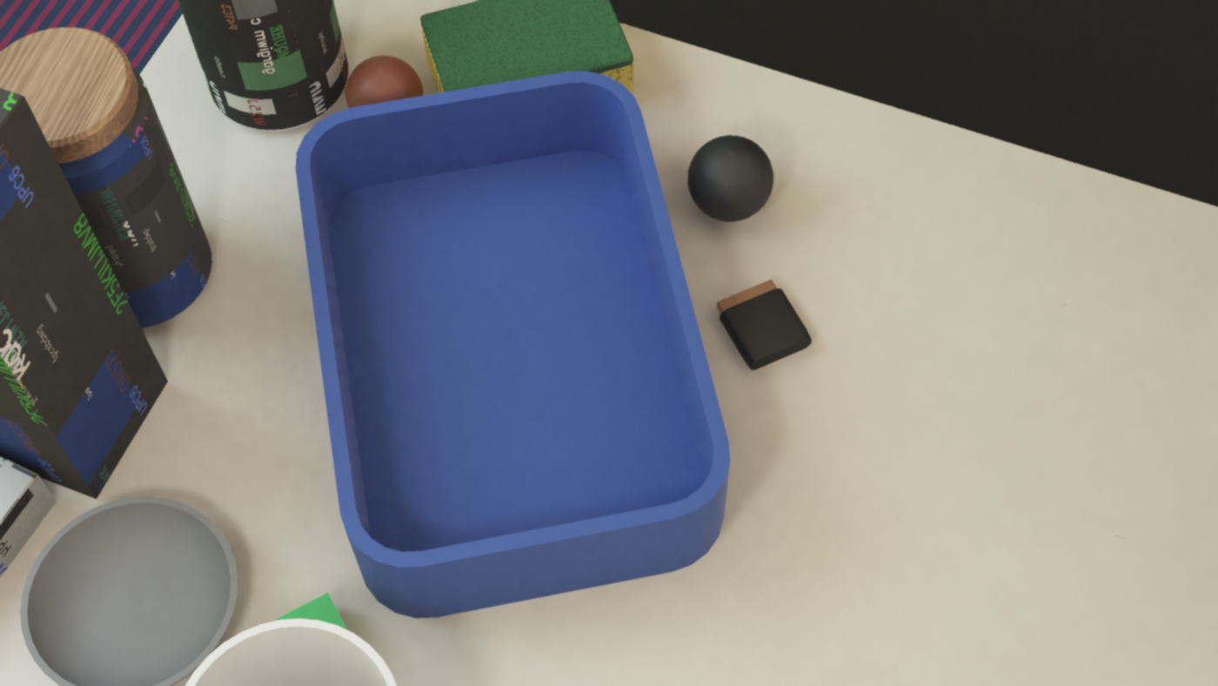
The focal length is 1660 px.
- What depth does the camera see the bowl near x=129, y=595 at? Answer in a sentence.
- The estimated depth of the bowl near x=129, y=595 from the camera is 73.7 centimeters.
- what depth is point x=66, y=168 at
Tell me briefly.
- The depth at point x=66, y=168 is 69.7 centimeters.
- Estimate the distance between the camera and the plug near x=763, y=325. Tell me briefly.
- The depth of the plug near x=763, y=325 is 79.5 centimeters.
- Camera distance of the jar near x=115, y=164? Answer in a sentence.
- The estimated depth of the jar near x=115, y=164 from the camera is 70.4 centimeters.
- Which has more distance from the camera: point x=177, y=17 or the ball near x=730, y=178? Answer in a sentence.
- Of the two, the ball near x=730, y=178 and point x=177, y=17, the farther is point x=177, y=17.
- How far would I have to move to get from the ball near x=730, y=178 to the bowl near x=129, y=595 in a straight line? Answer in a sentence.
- The bowl near x=129, y=595 lies at a distance from the ball near x=730, y=178 of about 33.9 centimeters.
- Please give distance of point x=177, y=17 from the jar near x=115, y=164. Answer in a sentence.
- distance from point x=177, y=17 to the jar near x=115, y=164 is roughly 117.1 centimeters
